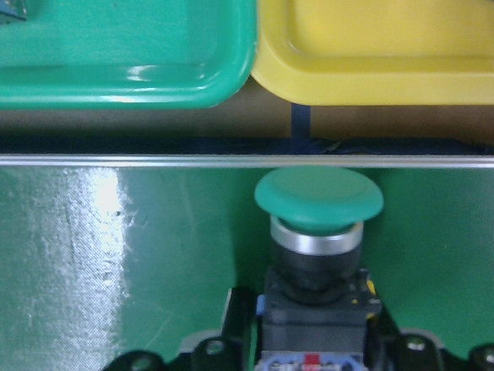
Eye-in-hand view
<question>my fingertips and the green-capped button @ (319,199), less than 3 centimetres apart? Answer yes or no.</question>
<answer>no</answer>
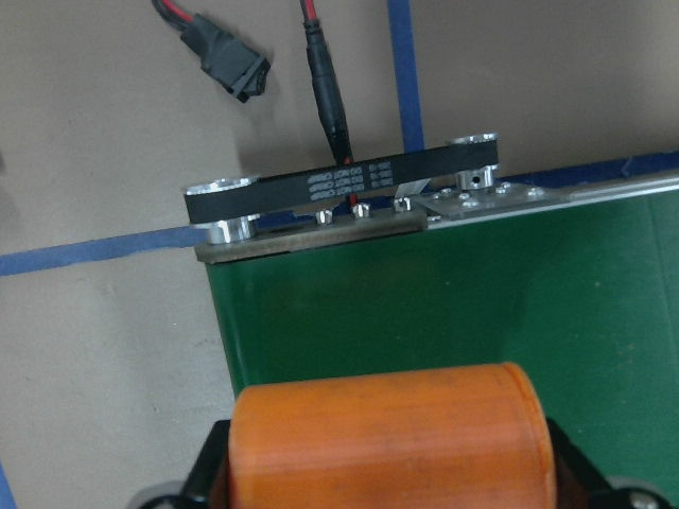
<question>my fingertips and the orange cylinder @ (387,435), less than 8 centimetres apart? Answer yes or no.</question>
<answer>yes</answer>
